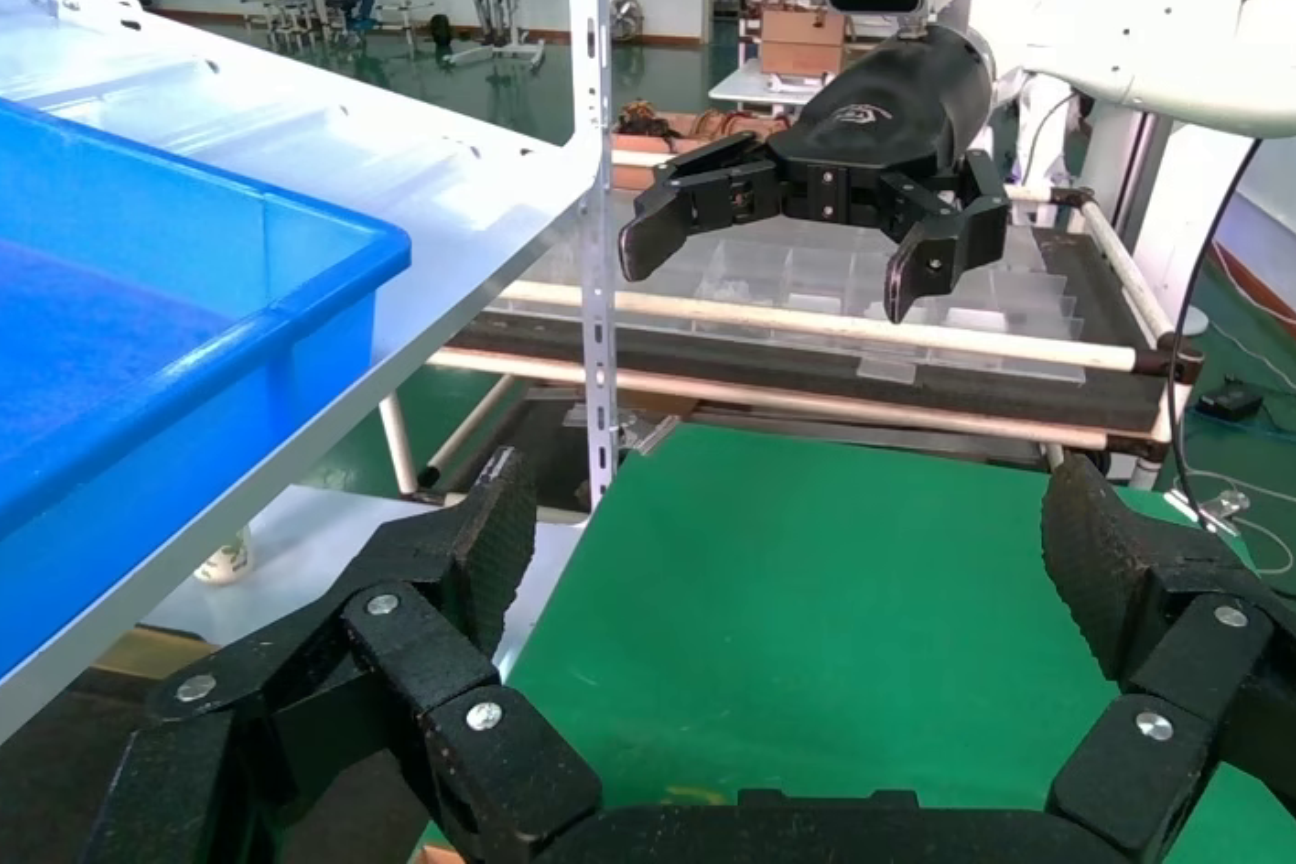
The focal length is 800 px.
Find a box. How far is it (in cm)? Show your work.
Location: (799, 35)
Endpoints: (762, 41), (843, 45)
Size in the image = √((843 - 762)² + (45 - 41)²) = 81 px
Actual size ≈ 27.2 cm
Depth = focal length × actual size / size in the image = 800 × 27.2 / 81 = 268.6 cm
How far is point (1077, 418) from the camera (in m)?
0.864
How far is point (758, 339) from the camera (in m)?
0.898
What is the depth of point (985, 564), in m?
0.642
